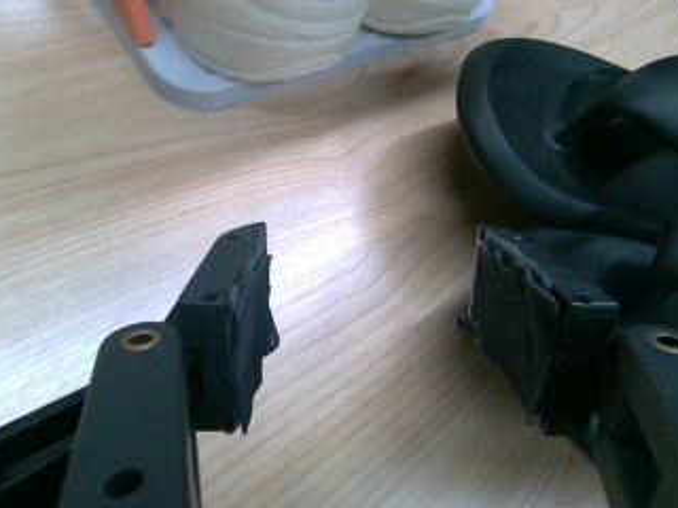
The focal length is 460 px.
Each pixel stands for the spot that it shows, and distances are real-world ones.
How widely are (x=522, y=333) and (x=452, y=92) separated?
0.724 ft

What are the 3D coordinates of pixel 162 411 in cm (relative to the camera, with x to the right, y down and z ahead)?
(-2.1, 1.9, 5.5)

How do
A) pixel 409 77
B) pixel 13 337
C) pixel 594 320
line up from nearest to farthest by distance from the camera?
1. pixel 594 320
2. pixel 13 337
3. pixel 409 77

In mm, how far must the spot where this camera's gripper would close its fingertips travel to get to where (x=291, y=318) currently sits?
73

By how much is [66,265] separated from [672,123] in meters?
0.24

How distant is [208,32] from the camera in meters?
0.18

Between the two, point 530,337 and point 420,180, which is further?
point 420,180

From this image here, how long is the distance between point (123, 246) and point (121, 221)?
11mm

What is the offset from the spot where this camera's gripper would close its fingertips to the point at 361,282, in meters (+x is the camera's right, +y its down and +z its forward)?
(0.002, 0.006, 0.085)

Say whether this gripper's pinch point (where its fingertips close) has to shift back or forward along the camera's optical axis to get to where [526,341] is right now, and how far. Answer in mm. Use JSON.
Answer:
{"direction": "back", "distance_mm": 26}

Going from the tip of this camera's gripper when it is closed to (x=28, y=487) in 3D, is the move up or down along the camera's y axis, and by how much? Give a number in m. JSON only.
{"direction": "down", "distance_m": 0.023}

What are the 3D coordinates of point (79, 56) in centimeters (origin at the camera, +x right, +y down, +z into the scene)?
(-11.2, -8.5, 19.2)

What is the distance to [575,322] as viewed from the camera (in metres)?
0.07

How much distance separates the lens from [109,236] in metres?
0.17

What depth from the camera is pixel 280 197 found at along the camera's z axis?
20.0 cm

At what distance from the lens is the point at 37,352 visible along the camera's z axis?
142 millimetres

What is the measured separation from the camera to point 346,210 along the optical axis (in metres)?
0.21

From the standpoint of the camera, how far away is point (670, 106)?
0.611 feet

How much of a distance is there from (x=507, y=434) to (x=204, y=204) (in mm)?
158

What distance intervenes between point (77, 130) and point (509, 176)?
17.7 cm

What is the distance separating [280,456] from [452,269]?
0.12 meters

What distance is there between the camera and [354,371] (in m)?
0.18

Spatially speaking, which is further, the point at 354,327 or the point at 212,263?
the point at 354,327

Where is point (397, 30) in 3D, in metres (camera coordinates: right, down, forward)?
(0.031, -0.119, 0.245)

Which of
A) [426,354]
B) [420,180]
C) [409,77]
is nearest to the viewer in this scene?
[426,354]

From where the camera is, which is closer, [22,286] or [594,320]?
[594,320]

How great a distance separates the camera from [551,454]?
0.648 feet
